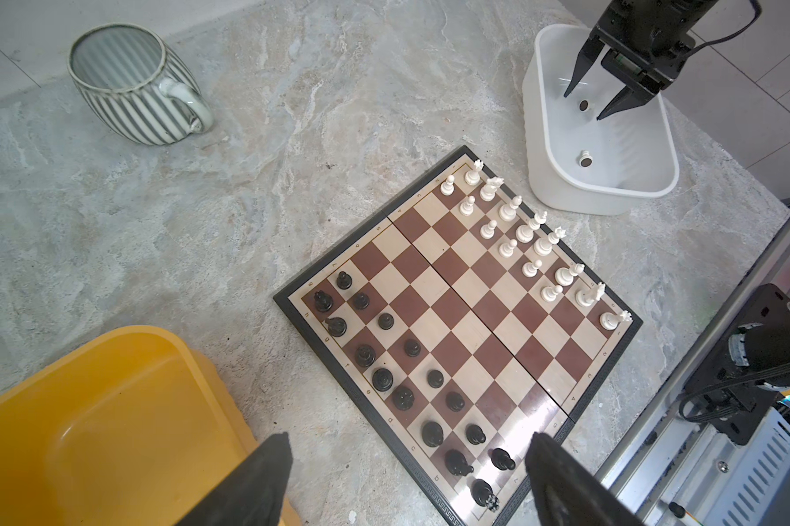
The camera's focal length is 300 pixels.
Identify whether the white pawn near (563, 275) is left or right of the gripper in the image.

For the white pawn near (563, 275), it's right.

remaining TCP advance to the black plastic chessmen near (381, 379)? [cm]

About 14.9cm along the axis.

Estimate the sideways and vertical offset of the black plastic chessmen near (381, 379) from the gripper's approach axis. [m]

Move 0.023m left and 0.117m down.

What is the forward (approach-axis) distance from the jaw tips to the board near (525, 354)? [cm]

About 18.0cm, forward only.

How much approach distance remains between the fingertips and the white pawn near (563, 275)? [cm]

About 23.6cm.

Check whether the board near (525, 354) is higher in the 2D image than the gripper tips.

Yes.

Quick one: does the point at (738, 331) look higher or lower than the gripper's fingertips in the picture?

The point at (738, 331) is higher in the picture.

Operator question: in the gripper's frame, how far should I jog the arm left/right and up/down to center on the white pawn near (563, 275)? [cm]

The gripper should go 17.8cm right and 5.9cm down.

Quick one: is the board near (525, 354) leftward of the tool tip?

No

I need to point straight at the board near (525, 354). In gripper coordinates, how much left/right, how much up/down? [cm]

You'd move 12.5cm right and 11.6cm down.

